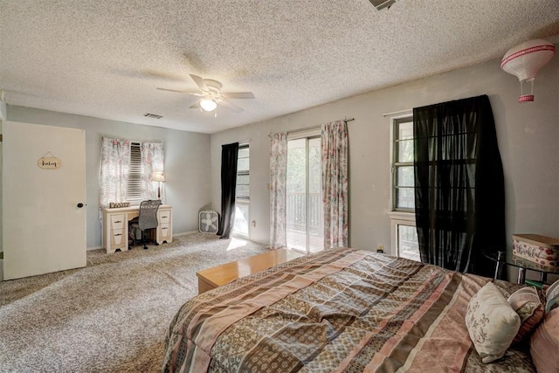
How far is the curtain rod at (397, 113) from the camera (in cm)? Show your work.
Edge pixels: (382, 115), (412, 110)
Real size ≈ 38.3 cm
Size in the image = √((412 - 382)² + (115 - 110)²) = 30 px
Focal length ≈ 240 px
Distance = focal length × real size / size in the image = 240 × 38.3 / 30 = 306.4 cm
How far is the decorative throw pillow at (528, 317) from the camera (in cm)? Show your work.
Edge pixels: (521, 287), (528, 335)
Real size ≈ 20.4 cm
Size in the image = √((528 - 521)² + (335 - 287)²) = 49 px
Distance = focal length × real size / size in the image = 240 × 20.4 / 49 = 99.9 cm
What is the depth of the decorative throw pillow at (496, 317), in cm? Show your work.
Edge pixels: (470, 298), (507, 349)
Real size ≈ 25.0 cm
Size in the image = √((507 - 470)² + (349 - 298)²) = 63 px
Distance = focal length × real size / size in the image = 240 × 25.0 / 63 = 95.2 cm
